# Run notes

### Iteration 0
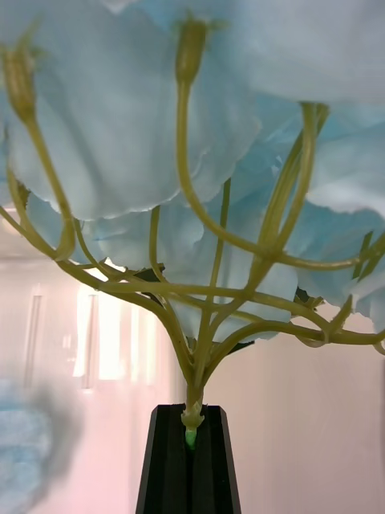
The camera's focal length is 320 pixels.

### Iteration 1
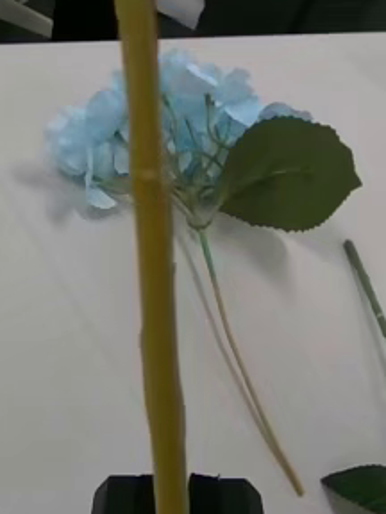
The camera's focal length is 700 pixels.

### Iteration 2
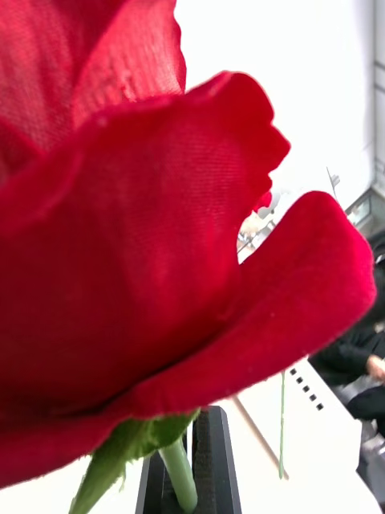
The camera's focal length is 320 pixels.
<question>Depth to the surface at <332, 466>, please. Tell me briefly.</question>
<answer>Looks like 56.6 centimetres.</answer>
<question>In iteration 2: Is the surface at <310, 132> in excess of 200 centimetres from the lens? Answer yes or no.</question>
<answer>Yes</answer>
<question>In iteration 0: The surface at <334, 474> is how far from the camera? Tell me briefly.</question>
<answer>Roughly 23.3 centimetres from the viewpoint.</answer>
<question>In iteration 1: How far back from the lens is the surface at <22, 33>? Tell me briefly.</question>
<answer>Close to 188.9 centimetres.</answer>
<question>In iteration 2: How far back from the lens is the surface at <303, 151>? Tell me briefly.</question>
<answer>Estimated at 324.3 centimetres.</answer>
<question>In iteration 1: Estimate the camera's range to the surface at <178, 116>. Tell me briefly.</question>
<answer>Estimated at 46.2 centimetres.</answer>
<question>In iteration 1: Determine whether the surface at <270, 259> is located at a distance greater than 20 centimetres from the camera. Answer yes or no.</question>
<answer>Yes</answer>
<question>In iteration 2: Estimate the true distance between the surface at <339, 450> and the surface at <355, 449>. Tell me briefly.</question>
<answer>That's roughly 2.9 centimetres.</answer>
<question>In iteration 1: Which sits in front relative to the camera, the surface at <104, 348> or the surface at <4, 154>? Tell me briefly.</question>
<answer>Going with the surface at <104, 348>.</answer>
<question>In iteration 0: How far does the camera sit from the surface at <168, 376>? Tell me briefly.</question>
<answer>The camera is 25.0 centimetres from the surface at <168, 376>.</answer>
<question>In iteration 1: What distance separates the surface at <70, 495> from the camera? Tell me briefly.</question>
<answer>Looks like 32.2 centimetres.</answer>
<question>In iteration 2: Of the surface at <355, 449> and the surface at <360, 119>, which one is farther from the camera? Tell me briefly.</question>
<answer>The surface at <360, 119> is the farther one.</answer>
